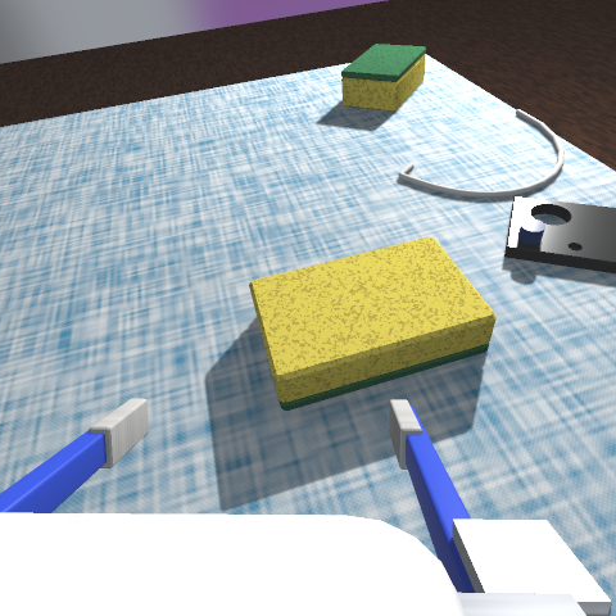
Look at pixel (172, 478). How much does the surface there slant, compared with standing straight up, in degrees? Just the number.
90

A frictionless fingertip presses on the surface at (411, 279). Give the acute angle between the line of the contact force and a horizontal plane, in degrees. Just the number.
90

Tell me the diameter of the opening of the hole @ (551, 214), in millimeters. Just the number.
25

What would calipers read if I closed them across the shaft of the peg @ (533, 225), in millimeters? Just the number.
14

